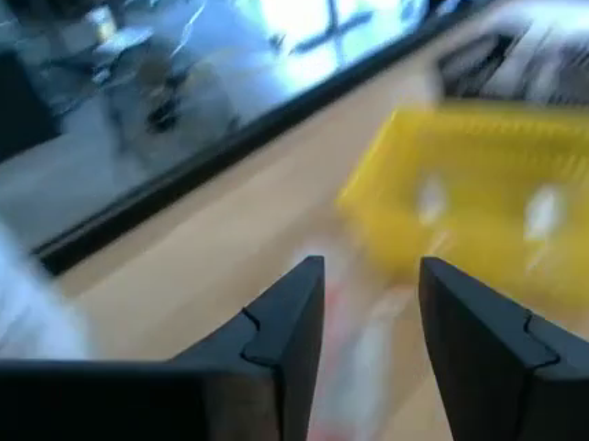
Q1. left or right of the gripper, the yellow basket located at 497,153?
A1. right

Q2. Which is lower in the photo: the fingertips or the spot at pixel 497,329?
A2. the spot at pixel 497,329

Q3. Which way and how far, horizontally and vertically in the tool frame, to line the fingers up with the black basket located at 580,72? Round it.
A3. 20 cm right, 3 cm up

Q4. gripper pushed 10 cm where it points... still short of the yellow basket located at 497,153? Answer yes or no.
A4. yes

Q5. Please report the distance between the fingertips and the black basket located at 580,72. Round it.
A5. approx. 35 cm

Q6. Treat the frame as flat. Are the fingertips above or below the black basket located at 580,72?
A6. below

